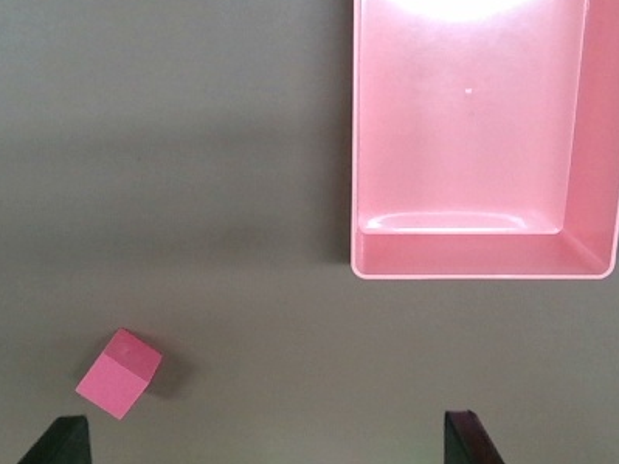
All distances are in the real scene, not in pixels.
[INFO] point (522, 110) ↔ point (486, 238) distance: 13.7 cm.
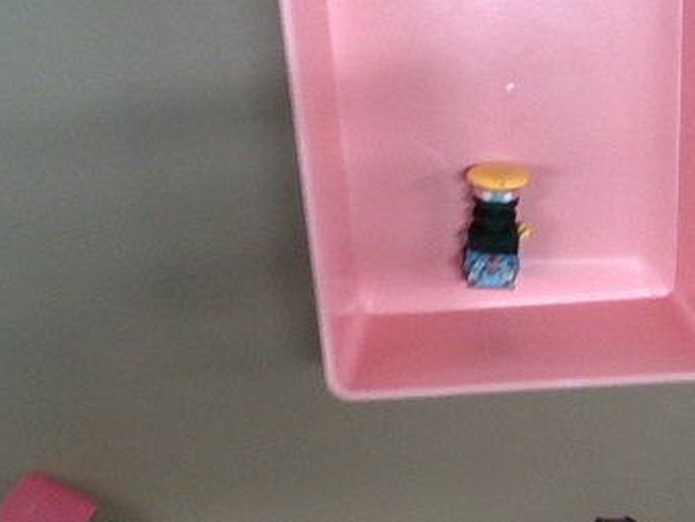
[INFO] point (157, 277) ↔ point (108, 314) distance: 4.9 cm.
